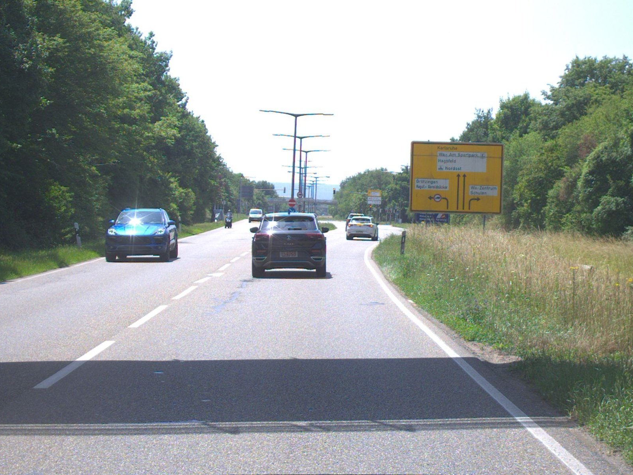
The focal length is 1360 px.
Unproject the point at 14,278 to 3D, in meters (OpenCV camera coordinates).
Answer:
(-6.55, 0.88, 29.38)

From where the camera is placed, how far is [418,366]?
13.4 metres

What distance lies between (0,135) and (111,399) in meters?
31.0

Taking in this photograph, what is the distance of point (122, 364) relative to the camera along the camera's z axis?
1326 cm

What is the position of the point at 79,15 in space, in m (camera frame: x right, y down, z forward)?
(-8.69, -8.08, 49.70)

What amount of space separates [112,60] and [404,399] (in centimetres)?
4046

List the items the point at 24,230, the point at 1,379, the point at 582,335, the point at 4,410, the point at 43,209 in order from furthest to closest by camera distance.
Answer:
the point at 43,209 → the point at 24,230 → the point at 582,335 → the point at 1,379 → the point at 4,410

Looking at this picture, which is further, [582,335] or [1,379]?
[582,335]

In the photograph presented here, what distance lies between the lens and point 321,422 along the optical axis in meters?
9.83

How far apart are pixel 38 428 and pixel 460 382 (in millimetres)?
4353

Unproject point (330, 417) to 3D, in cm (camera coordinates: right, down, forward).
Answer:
(11, 132, 1005)

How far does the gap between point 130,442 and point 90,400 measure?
194 centimetres

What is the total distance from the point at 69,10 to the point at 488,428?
138 feet

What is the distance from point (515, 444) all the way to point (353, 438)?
1.08 metres

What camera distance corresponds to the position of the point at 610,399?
9.74 meters

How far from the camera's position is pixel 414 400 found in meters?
11.1

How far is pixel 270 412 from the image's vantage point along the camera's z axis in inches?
403

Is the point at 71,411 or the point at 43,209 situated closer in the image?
the point at 71,411

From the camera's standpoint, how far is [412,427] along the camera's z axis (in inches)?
377

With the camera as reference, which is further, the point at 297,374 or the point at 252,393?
the point at 297,374

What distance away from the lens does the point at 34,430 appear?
30.6ft

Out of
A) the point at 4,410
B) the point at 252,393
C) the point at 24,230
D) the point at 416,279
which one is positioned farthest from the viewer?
the point at 24,230

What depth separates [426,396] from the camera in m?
11.2
